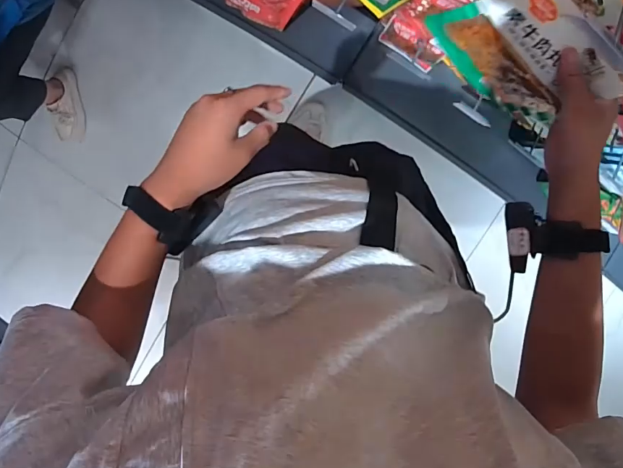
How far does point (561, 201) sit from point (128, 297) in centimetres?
42.0

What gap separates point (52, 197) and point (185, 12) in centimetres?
78.5

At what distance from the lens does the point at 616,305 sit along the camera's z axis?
5.698ft

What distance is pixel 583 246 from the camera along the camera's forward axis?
37.4 centimetres

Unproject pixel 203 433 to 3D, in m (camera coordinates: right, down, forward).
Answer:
(-0.053, 0.103, 0.205)

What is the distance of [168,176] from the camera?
388 mm

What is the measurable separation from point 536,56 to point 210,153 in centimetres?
32.2

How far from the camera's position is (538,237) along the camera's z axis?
0.410 m

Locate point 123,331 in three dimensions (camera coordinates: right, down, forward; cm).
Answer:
(-16.7, 9.3, 37.3)

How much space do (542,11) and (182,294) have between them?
415 millimetres

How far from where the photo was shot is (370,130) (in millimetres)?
1470

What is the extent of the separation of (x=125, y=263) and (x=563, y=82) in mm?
452

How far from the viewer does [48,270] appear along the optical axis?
1437 mm

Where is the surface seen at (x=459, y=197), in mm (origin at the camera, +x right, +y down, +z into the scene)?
(629, -144, 1821)

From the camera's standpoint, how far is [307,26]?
106.0 cm

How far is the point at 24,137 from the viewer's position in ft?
4.219

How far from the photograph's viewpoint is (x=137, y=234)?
377mm
